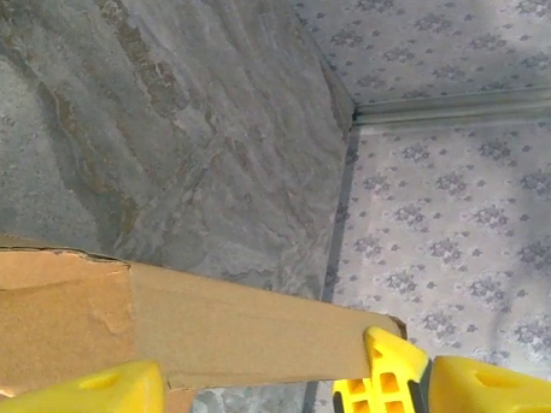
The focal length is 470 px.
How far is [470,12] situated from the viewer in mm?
617

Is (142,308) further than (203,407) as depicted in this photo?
No

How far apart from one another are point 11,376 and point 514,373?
0.534ft

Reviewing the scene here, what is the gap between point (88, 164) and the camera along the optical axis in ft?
1.214

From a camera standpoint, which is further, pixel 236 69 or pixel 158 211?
pixel 236 69

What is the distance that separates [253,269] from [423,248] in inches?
13.12

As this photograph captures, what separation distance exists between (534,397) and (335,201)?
69.9cm

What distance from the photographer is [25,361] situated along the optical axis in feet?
0.529

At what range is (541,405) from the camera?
0.068m

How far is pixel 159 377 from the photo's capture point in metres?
0.092

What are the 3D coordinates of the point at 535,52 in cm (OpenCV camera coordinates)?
(37.2, -22.0, 66.0)

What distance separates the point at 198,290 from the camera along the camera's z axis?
15.9cm

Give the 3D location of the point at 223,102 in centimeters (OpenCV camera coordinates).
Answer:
(-5.6, -11.2, 51.3)

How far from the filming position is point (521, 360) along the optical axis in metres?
0.639

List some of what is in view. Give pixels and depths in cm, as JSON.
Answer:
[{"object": "raised strip", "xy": [221, 331], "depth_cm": 16.1}]

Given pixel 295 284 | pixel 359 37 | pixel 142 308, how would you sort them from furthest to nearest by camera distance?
pixel 359 37 → pixel 295 284 → pixel 142 308

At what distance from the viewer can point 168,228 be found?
1.459 feet

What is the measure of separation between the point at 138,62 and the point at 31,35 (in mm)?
96
